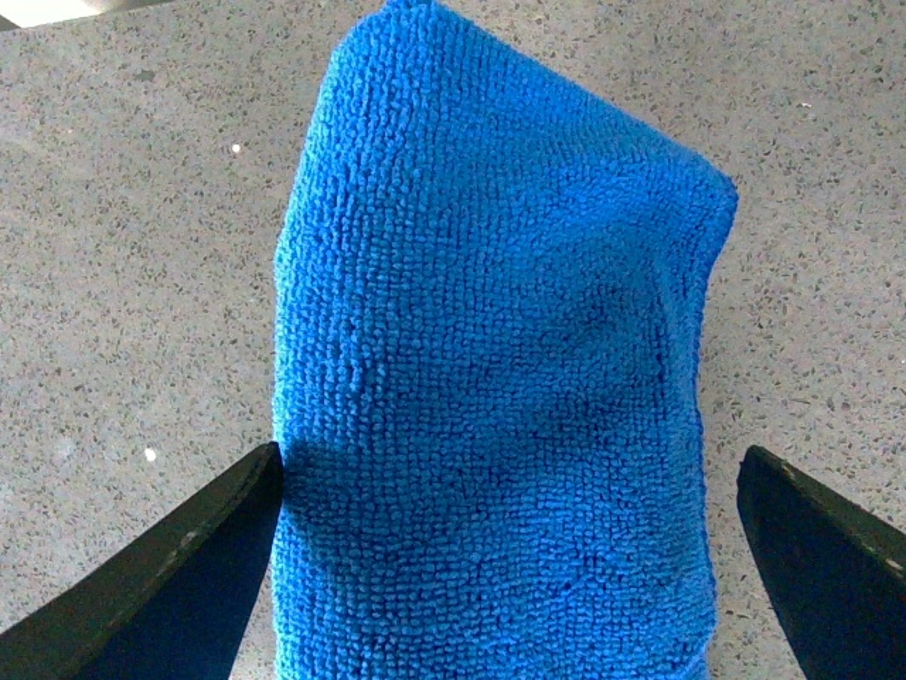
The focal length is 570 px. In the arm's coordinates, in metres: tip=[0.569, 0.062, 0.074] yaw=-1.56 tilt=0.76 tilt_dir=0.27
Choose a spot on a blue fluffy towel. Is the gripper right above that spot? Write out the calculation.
Blue fluffy towel: pixel (499, 248)
Spot straight below the gripper: (504, 467)
Error right in the picture ≈ -0.002 m
Error up in the picture ≈ 0.043 m
Picture right, in the arm's axes = (cos(yaw), sin(yaw)) = (cos(-1.56), sin(-1.56)) = (0.011, -1.000)
Picture up, in the arm's axes = (-sin(yaw), cos(yaw)) = (1.000, 0.011)
Move = error right * picture right + error up * picture up = -0.002 * (0.011, -1.000) + 0.043 * (1.000, 0.011) = (0.043, 0.002) m
New position = tip + move = (0.569, 0.062) + (0.043, 0.002) = (0.612, 0.064) m
Distance to move = sqrt(0.043^2 + 0.002^2) = 0.043 m
Lined up (within 0.02 m)? 0.043 >= 0.02, so no
